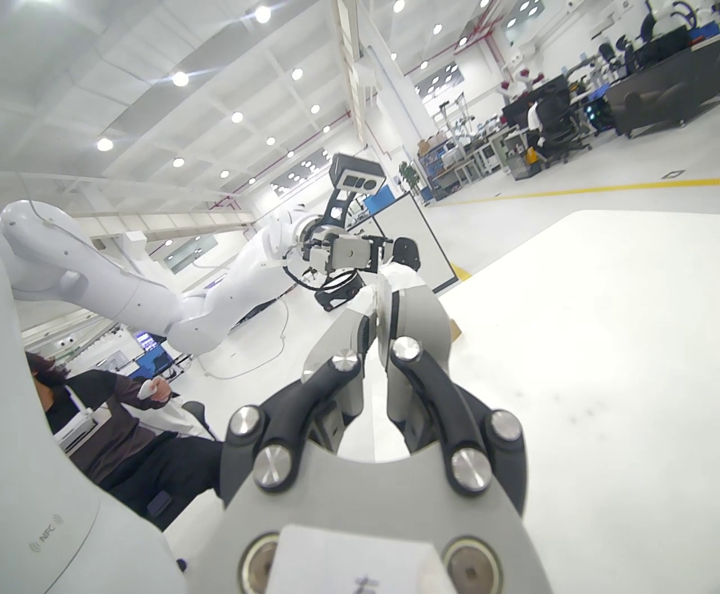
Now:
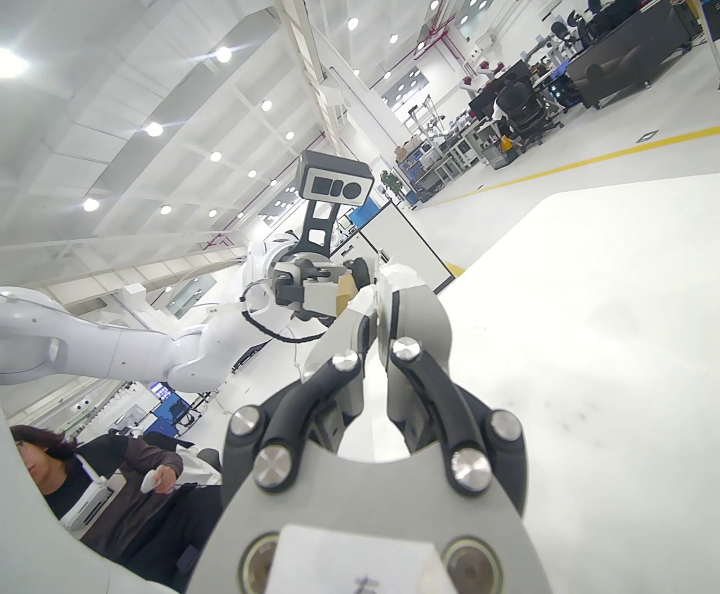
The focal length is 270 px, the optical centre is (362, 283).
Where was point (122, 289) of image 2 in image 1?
[123, 234]
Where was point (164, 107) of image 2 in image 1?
[194, 58]
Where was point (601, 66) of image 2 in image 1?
[641, 96]
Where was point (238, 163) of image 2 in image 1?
[259, 128]
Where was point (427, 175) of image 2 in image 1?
[446, 174]
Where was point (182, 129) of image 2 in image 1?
[208, 83]
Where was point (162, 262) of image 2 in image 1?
[167, 214]
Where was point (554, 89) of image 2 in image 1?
[590, 110]
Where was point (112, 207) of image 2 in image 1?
[125, 150]
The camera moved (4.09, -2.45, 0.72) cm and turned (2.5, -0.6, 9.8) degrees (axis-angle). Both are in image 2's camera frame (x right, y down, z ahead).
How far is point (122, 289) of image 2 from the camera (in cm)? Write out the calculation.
In image 1: (123, 234)
Lens distortion: too large to triangulate
Estimated depth ≈ 415.2 cm
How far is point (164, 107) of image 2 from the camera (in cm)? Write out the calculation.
In image 1: (194, 58)
Lens distortion: too large to triangulate
Estimated depth ≈ 299.3 cm
